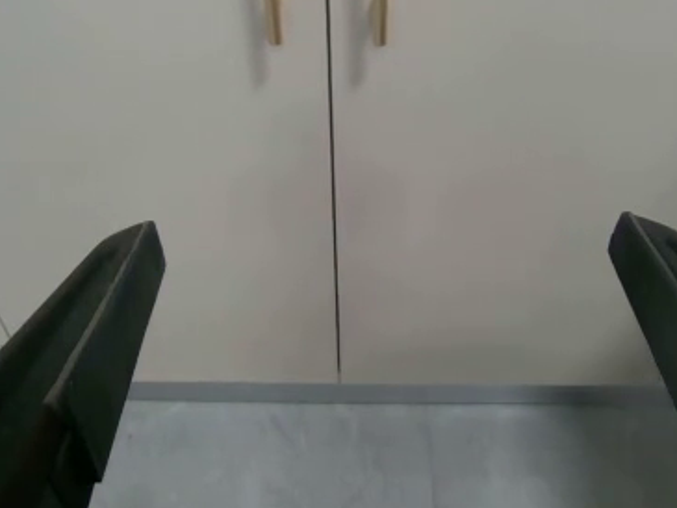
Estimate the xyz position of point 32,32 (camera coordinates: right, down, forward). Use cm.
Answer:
(-23.0, -16.6, 44.6)

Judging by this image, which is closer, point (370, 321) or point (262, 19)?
point (262, 19)

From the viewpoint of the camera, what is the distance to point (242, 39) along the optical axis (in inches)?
17.58

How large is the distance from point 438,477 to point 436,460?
0.072 ft

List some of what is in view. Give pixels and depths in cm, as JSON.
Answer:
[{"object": "floor", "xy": [366, 479], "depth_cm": 72.3}]

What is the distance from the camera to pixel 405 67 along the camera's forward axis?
45.8 cm

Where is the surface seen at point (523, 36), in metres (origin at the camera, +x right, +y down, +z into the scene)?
(0.137, -0.162, 0.442)

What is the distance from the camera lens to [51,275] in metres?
0.601

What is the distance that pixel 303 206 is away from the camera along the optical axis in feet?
1.780

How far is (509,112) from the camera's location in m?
0.480

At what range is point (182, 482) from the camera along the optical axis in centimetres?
72.0

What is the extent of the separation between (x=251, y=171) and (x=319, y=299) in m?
0.164

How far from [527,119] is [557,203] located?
0.093 meters

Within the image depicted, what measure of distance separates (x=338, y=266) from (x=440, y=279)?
103mm

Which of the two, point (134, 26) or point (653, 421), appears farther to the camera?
point (653, 421)

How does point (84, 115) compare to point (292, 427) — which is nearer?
point (84, 115)

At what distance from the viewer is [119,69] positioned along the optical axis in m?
0.463

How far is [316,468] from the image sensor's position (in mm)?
733
